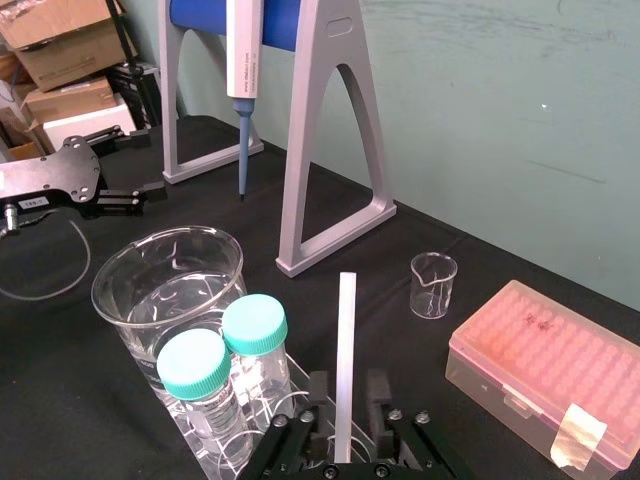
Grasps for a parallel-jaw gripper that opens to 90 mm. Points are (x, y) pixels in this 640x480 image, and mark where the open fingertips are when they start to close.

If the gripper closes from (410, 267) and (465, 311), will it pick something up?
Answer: Yes

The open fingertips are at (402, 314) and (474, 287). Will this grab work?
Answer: Yes

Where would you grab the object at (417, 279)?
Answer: [[396, 285], [464, 296]]

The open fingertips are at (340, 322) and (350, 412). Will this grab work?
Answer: No

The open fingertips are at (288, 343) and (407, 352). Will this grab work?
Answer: Yes

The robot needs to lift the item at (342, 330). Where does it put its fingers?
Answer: [[314, 346], [379, 347]]

